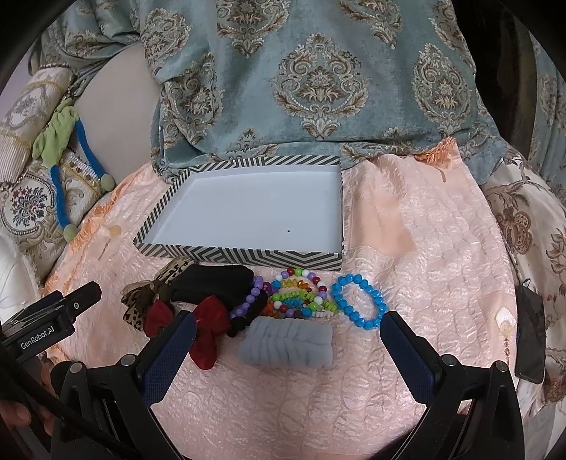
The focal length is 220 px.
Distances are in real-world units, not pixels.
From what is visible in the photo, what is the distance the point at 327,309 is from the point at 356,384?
8.5 cm

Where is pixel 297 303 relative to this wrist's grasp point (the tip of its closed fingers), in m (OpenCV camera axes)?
(0.012, 0.020, 0.098)

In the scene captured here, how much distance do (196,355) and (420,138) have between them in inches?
23.05

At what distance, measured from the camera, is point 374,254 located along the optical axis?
259 mm

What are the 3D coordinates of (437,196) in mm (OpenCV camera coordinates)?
(271, -96, 310)

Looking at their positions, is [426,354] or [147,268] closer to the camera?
[426,354]

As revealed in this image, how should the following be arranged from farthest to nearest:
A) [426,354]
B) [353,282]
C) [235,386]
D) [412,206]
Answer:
[412,206] > [353,282] > [235,386] > [426,354]

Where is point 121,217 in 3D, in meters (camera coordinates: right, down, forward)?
(-0.418, -0.086, 0.437)

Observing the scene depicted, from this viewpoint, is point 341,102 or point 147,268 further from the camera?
point 341,102

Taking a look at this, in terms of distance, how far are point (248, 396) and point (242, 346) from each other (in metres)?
0.055

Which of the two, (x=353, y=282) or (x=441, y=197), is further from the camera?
(x=441, y=197)

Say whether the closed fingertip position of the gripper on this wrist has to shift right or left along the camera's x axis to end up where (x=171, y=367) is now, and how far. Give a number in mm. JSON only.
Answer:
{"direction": "left", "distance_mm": 49}

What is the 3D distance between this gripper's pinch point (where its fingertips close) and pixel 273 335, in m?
0.064

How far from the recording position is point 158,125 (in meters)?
0.450

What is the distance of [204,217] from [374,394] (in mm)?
361

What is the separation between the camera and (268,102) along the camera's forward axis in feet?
1.341

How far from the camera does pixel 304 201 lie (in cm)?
34.9

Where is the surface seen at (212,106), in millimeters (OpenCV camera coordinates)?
(-183, -362, 437)

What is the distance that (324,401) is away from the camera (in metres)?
0.165

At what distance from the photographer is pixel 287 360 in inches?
6.59

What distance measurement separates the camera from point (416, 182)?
0.322 metres

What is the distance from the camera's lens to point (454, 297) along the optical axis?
0.202 m

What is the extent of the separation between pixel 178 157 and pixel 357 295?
541mm

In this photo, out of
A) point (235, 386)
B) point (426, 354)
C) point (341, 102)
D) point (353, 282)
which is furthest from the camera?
point (341, 102)

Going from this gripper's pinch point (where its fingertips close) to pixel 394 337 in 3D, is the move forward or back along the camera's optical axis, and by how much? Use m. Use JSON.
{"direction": "back", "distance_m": 0.041}

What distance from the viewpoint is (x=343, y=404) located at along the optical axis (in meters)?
0.160

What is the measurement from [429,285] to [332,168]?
0.271m
